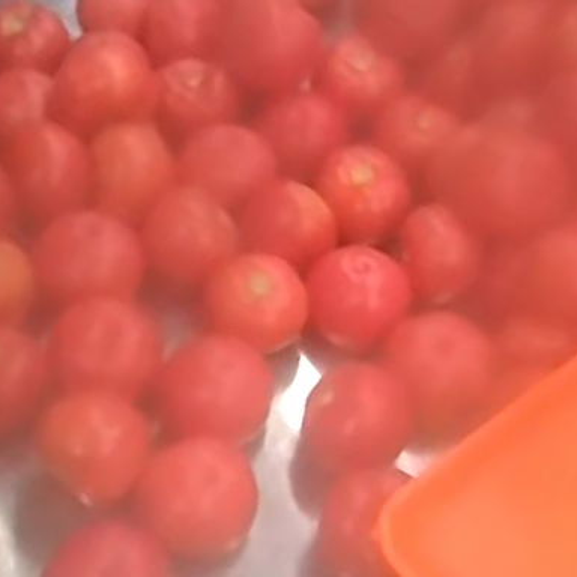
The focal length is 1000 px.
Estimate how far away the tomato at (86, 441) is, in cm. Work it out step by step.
Edge pixels: (91, 389), (91, 506)
True span ≈ 7.3 cm
Apparent span = 506 − 389 = 117 px
Depth = focal length × true span ÷ apparent span = 1000 × 7.3 ÷ 117 = 62.4 cm
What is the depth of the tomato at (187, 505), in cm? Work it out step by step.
Edge pixels: (132, 498), (258, 497)
True span ≈ 7.9 cm
Apparent span = √((258 − 132)² + (498 − 497)²) = 126 px
Depth = focal length × true span ÷ apparent span = 1000 × 7.9 ÷ 126 = 62.7 cm
